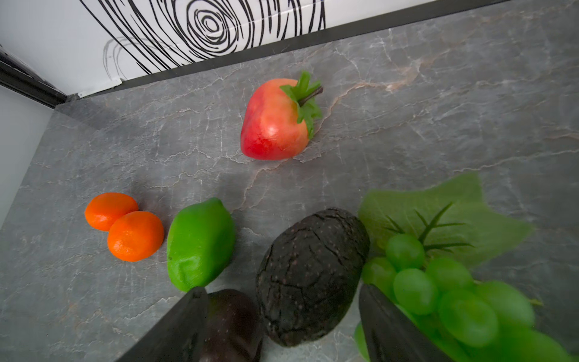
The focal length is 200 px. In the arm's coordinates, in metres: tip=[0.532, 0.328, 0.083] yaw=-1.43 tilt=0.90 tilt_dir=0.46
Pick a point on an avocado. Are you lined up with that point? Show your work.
Avocado: at (313, 275)
Going straight down, the gripper lands at: (286, 292)
Gap right in the picture ≈ 0.014 m
Gap up in the picture ≈ 0.007 m
Picture right, in the arm's axes = (cos(yaw), sin(yaw)) = (cos(-1.43), sin(-1.43)) = (0.140, -0.990)
Picture up, in the arm's axes = (-sin(yaw), cos(yaw)) = (0.990, 0.140)
Move = gap right × picture right + gap up × picture up = 0.014 × (0.140, -0.990) + 0.007 × (0.990, 0.140) = (0.009, -0.013) m
Goal = tip + move = (0.532, 0.328) + (0.009, -0.013) = (0.541, 0.315) m
Distance to move = √(0.009² + (-0.013)²) = 0.016 m
Lined up (within 0.02 m)? 0.016 < 0.02, so yes
